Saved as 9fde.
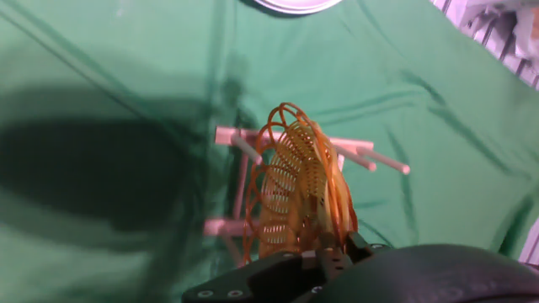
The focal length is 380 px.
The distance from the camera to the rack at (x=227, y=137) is 43.4 cm.
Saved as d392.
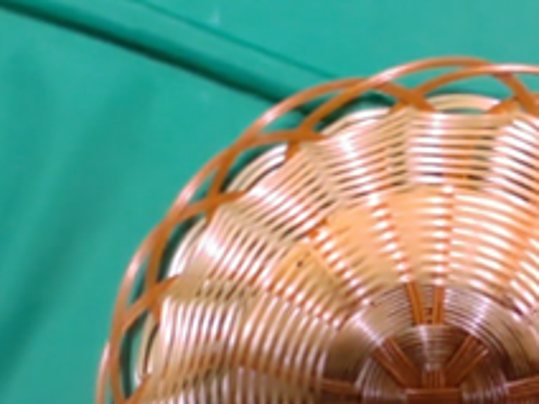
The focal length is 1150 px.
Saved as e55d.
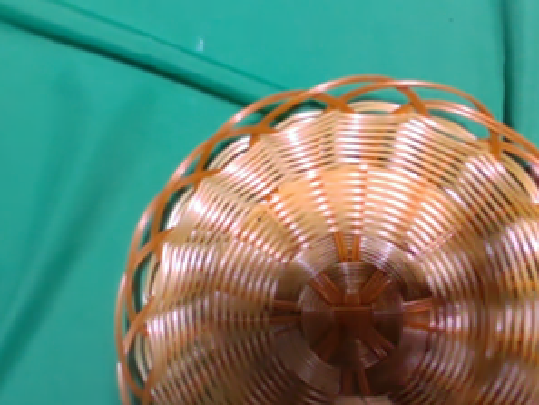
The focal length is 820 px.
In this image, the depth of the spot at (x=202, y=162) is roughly 35.5 cm.
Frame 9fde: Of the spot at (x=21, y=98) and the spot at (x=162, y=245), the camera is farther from the spot at (x=162, y=245).
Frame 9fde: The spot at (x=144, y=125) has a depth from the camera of 41.0 cm.
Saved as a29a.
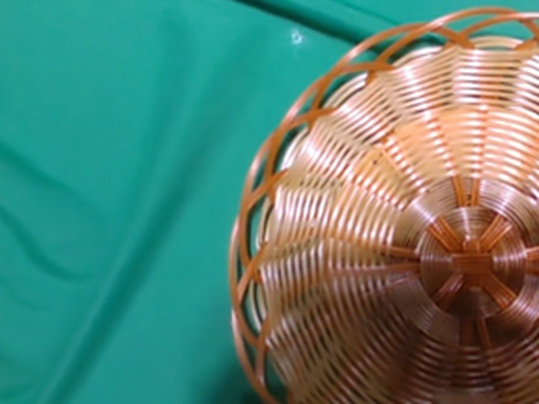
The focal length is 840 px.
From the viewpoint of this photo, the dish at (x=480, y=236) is 38.1 cm away.
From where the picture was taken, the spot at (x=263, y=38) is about 37.6 cm away.
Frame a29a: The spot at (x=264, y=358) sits 36.9 cm from the camera.
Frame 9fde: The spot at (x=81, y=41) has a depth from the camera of 36.7 cm.
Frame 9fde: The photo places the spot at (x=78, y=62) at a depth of 37.1 cm.
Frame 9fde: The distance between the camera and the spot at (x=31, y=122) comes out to 37.0 cm.
